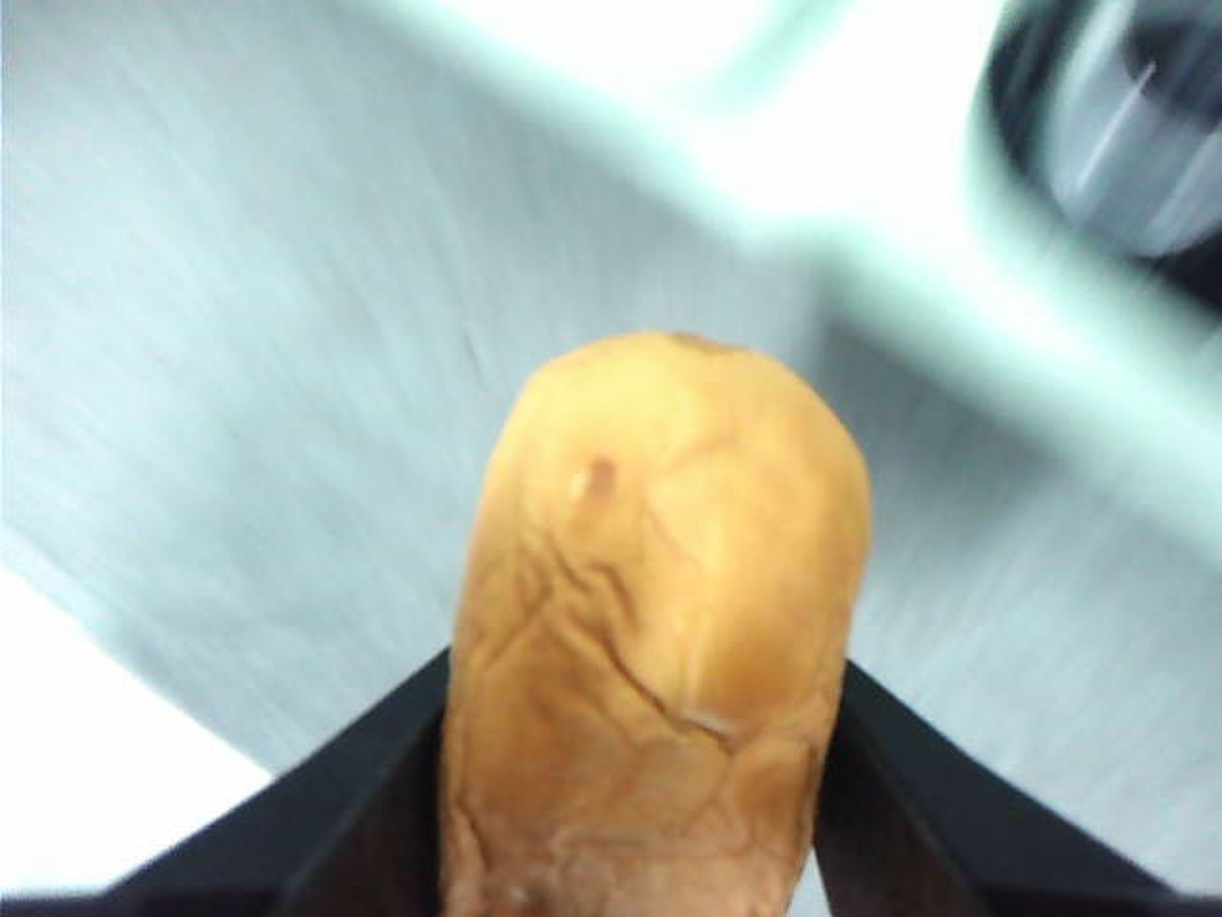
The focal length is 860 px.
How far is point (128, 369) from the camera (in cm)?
25.8
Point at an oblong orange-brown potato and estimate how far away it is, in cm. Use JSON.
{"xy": [673, 535], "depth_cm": 8.8}
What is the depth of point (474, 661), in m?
0.094
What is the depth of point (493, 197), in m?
0.223
